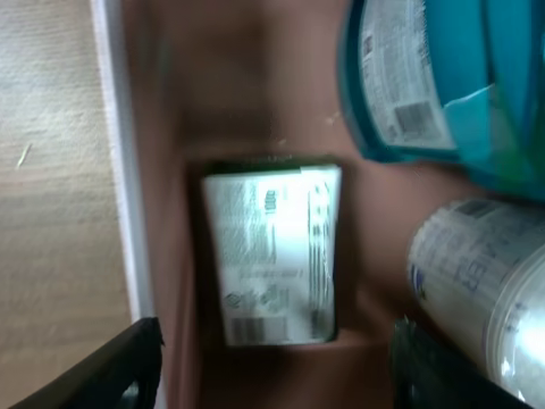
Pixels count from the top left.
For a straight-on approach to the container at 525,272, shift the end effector 8 cm to the right and 0 cm up.
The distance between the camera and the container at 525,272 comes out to 12 cm.
